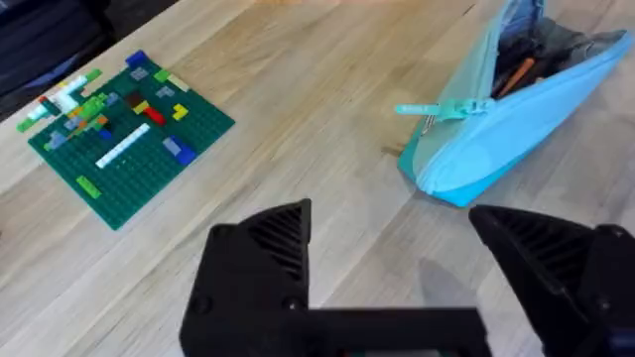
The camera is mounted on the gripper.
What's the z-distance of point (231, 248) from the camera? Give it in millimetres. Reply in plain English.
The distance between the lens and point (231, 248) is 131 millimetres.
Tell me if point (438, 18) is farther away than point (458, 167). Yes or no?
yes
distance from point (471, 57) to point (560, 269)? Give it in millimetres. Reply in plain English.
The actual distance between point (471, 57) and point (560, 269) is close to 235 millimetres.
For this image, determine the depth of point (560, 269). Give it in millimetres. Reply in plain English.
The z-distance from the camera to point (560, 269) is 131 millimetres.
